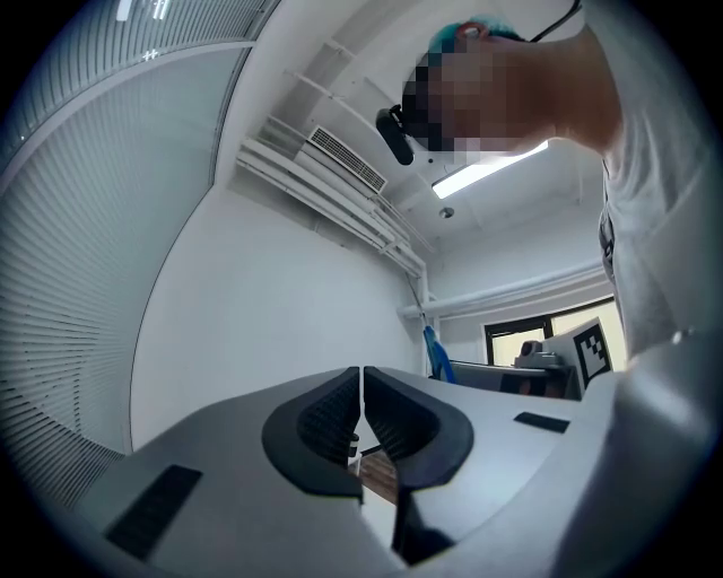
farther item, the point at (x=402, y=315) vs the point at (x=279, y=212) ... The point at (x=402, y=315).
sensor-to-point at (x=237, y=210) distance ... 134 centimeters.
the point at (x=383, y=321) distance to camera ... 226 centimeters.
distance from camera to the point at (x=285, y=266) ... 156 centimeters.
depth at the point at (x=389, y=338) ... 225 centimeters.
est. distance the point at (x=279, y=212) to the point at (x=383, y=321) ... 183 centimeters.
